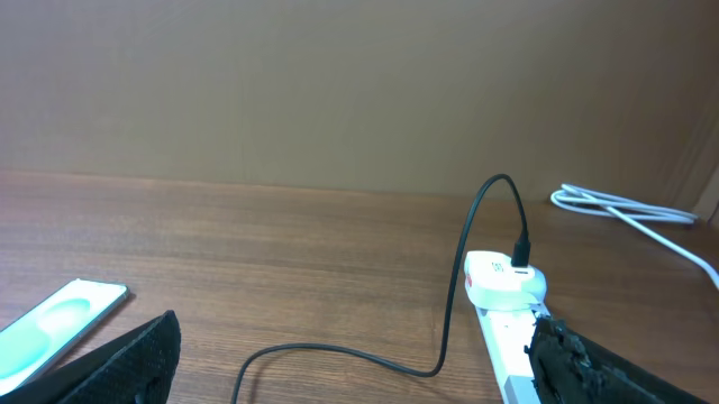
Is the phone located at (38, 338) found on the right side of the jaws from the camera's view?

Nope

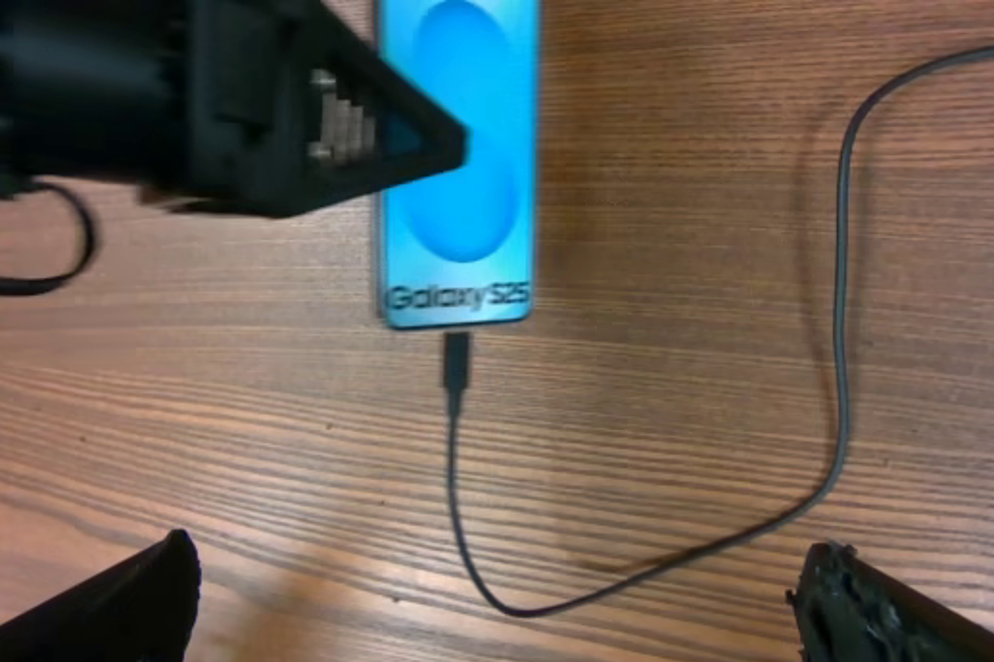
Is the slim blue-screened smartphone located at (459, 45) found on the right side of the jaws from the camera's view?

Nope

